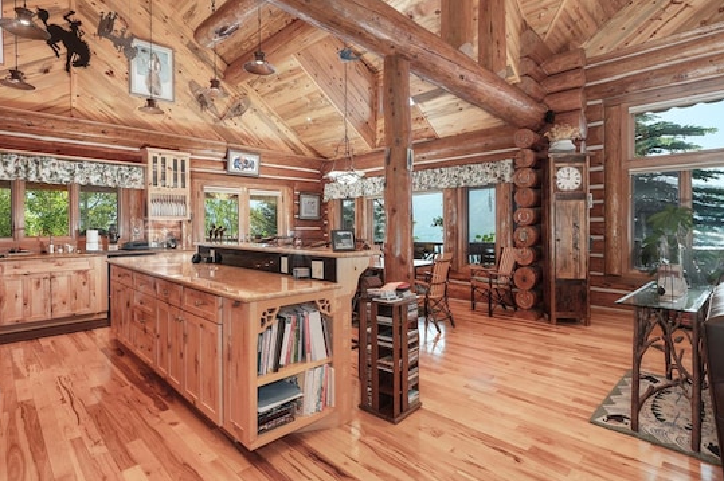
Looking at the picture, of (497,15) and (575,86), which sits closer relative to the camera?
(497,15)

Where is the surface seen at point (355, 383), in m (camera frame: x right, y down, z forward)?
(-0.06, 1.23, 3.25)

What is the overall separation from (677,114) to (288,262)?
5.45 metres

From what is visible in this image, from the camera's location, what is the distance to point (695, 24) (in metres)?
4.63

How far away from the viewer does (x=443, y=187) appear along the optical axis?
6.70 metres

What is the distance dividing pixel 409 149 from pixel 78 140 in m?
5.27

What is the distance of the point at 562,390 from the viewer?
3048 mm

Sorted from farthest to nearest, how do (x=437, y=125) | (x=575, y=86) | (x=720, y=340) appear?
(x=437, y=125) > (x=575, y=86) > (x=720, y=340)

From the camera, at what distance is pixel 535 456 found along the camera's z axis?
2.21m

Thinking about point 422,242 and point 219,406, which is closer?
point 219,406

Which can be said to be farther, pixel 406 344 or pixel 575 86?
pixel 575 86

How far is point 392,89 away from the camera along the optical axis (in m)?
3.22

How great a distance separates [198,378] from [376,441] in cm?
121

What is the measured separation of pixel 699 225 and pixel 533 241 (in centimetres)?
196

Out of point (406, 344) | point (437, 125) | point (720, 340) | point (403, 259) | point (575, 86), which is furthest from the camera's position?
point (437, 125)

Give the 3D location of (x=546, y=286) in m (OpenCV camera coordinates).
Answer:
(2.62, 0.66, 5.41)

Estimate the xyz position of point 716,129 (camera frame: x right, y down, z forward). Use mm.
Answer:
(4391, -1378, 4696)

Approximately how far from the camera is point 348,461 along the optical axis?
2.15m

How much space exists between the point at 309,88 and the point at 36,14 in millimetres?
3847

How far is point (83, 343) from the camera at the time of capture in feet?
13.8

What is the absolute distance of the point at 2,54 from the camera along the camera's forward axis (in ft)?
15.3

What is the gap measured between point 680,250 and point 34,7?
7632 millimetres

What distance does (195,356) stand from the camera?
245 cm
